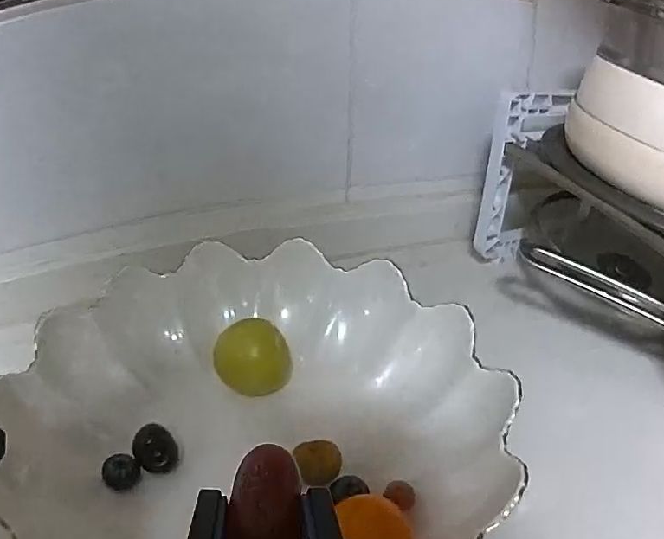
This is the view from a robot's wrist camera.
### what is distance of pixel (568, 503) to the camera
0.280 m

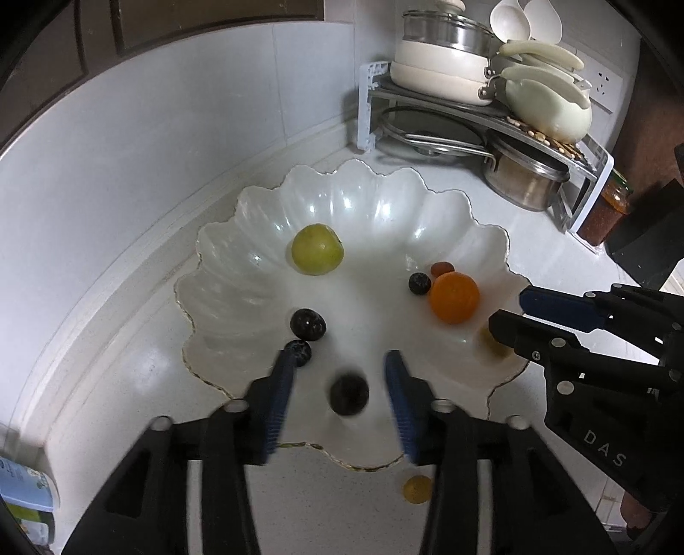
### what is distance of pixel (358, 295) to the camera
0.242 m

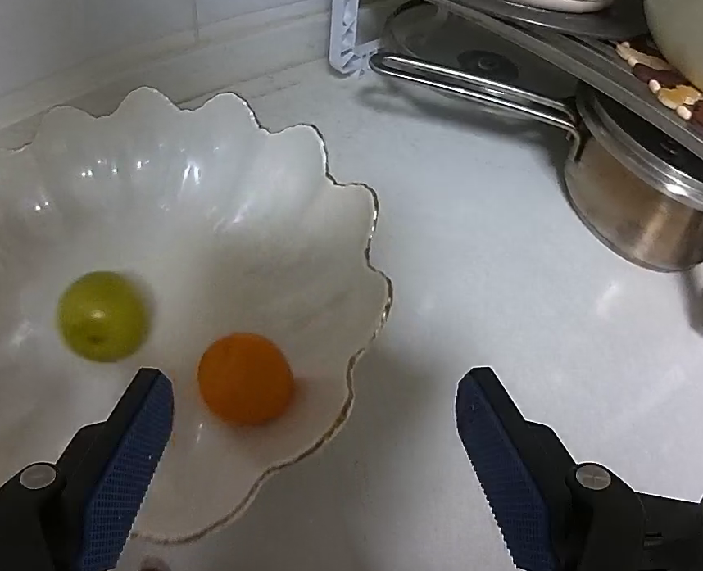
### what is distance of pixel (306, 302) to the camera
0.272 m

